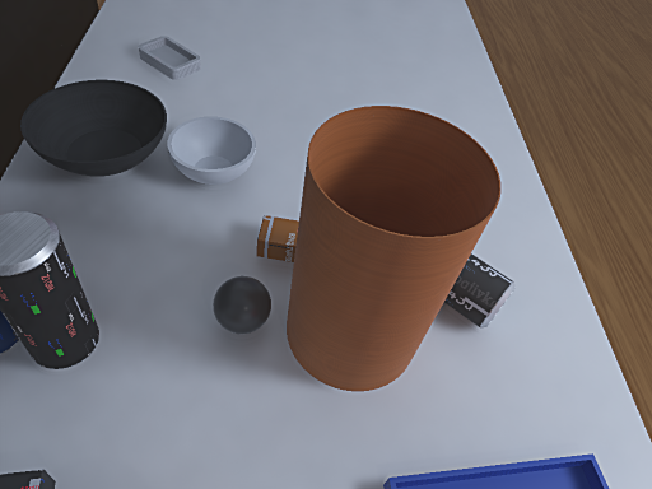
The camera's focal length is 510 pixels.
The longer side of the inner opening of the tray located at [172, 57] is 6.8 centimeters.
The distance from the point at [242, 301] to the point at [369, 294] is 13.6 centimeters.
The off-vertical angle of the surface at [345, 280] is 0 deg.
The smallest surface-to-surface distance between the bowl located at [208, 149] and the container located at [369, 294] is 14.2 centimeters.
